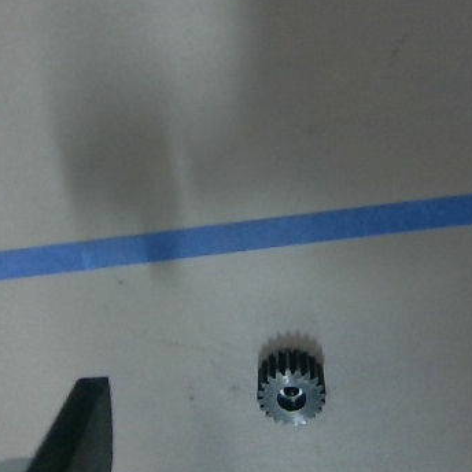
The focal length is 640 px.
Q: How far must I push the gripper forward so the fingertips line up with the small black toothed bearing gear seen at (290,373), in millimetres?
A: 36 mm
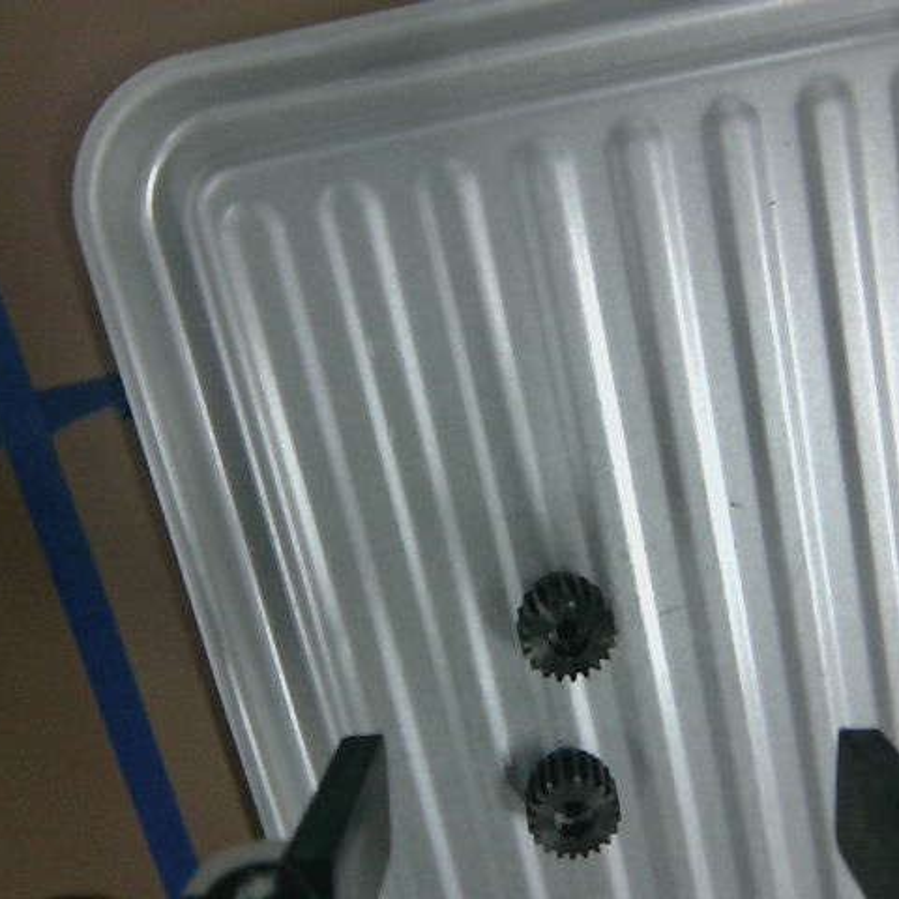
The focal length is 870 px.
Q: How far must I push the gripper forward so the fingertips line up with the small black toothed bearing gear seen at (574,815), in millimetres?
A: 39 mm
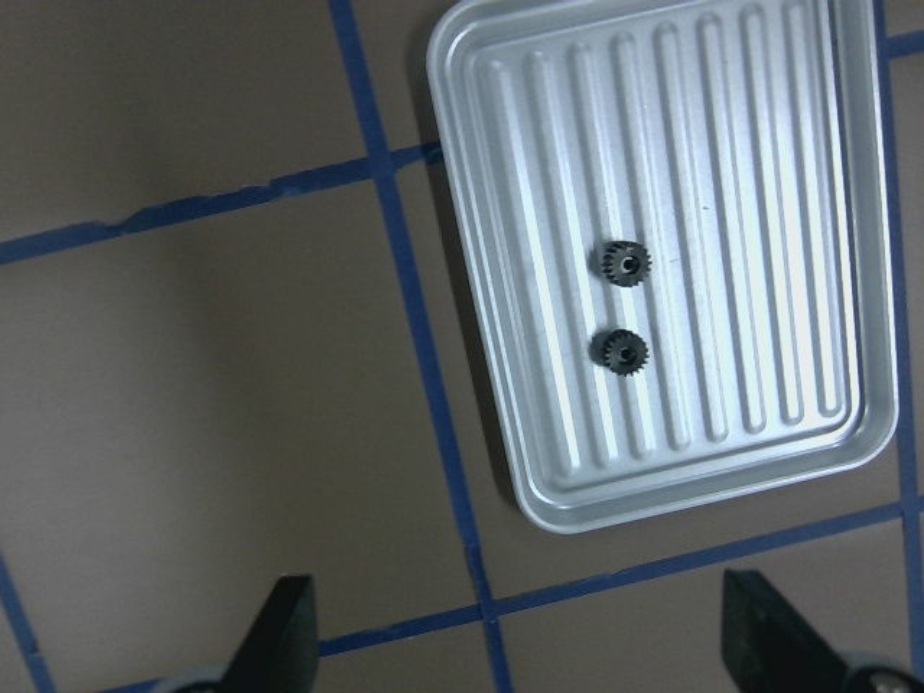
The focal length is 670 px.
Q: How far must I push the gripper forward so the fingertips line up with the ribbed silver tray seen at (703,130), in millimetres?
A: 173 mm
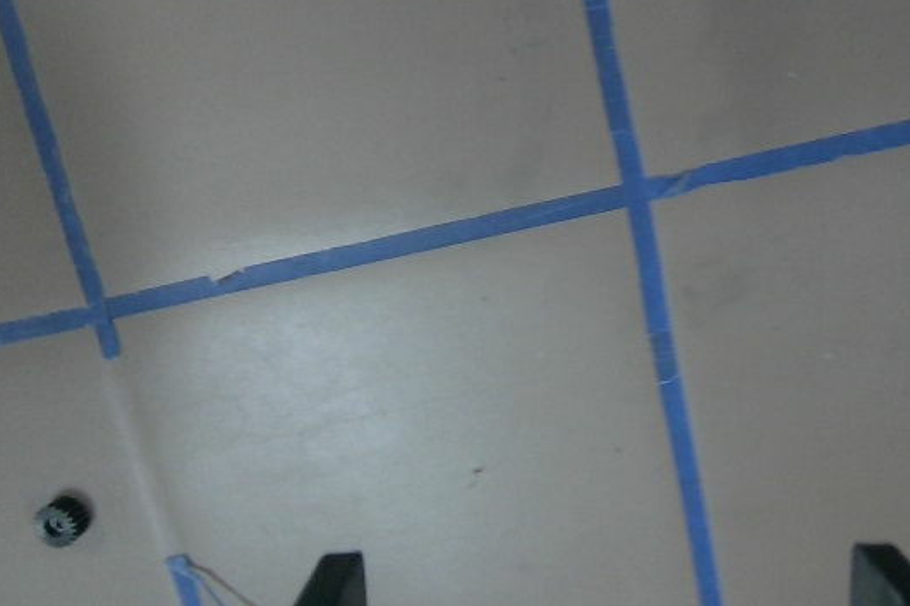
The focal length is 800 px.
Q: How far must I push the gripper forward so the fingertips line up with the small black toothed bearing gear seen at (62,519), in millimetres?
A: 206 mm
